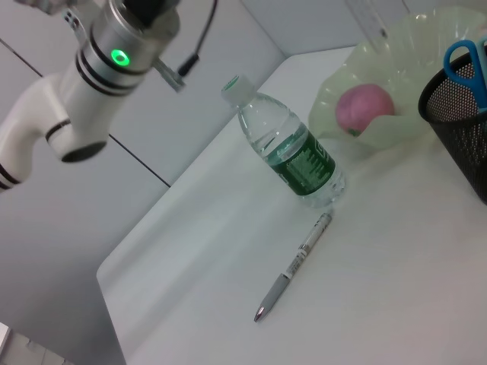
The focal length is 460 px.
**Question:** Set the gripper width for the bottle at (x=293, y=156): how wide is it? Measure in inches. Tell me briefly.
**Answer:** The bottle at (x=293, y=156) measures 2.3 inches across.

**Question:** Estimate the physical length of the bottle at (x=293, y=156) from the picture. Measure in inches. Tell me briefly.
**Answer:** The maximum extent of the bottle at (x=293, y=156) is roughly 7.1 inches.

